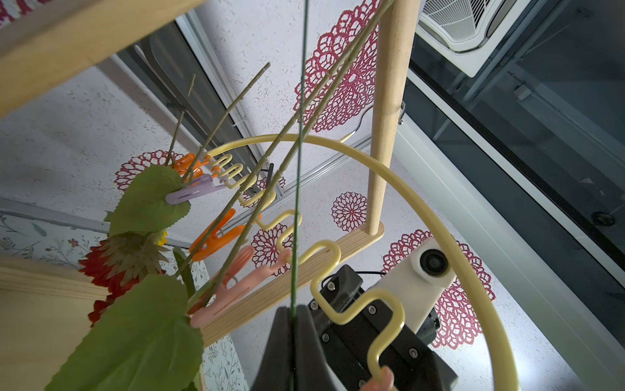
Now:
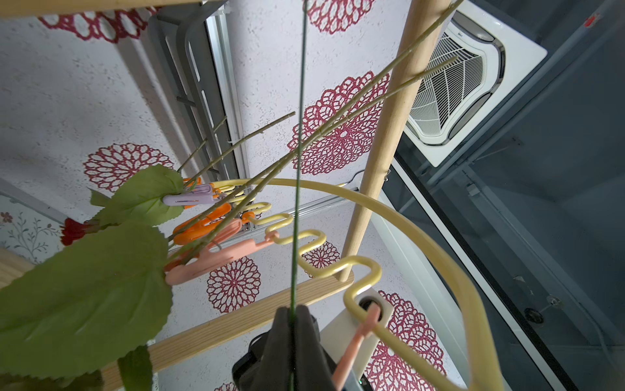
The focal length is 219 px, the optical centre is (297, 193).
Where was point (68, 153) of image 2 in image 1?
[99, 176]
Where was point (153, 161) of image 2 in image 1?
[170, 163]
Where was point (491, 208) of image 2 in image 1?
[547, 108]
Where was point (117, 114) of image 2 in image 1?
[124, 130]
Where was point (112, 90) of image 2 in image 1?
[111, 110]
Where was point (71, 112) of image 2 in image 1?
[86, 141]
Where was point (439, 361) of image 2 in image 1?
[487, 285]
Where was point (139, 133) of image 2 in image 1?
[150, 141]
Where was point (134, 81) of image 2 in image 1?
[127, 94]
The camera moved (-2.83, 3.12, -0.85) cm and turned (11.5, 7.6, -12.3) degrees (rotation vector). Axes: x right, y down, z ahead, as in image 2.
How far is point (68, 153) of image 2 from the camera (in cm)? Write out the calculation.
Same point in image 1: (99, 176)
Lens distortion: small
With the camera's turn undone = (99, 176) rotated by (-11.5, -7.6, 12.3) degrees = (48, 170)
Disparity in x = 48 − 68 = -20 px
Pixels from centre = 48 − 297 = -249 px
Depth = (focal length × move right − pixels from centre × move ahead) ÷ disparity = (219 × (-2.83) − (-249) × (-0.85)) ÷ (-20) = (-619.77 − 211.65) ÷ (-20) = -831.42 ÷ (-20) = 41.6 cm
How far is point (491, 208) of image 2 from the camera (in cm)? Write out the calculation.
Same point in image 1: (547, 108)
Lens distortion: small
With the camera's turn undone = (547, 108) rotated by (-11.5, -7.6, 12.3) degrees = (489, 206)
Disparity in x = 489 − 491 = -2 px, too small to triangulate
Estimated depth ≈ 199.3 cm
